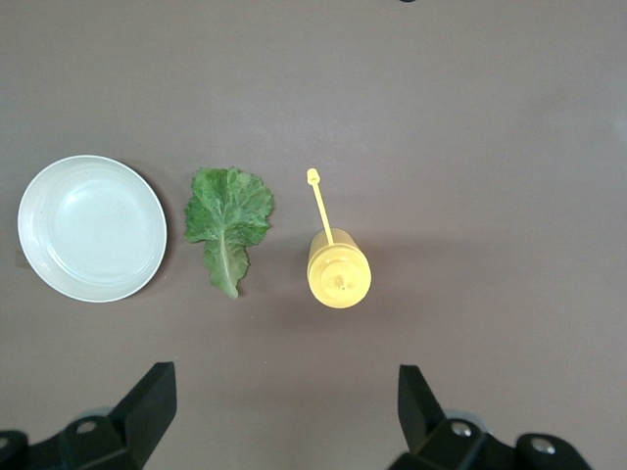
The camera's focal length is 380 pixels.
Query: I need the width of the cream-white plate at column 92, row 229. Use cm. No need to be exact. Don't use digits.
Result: twenty centimetres
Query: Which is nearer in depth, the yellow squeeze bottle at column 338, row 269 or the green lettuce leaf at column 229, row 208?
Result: the yellow squeeze bottle
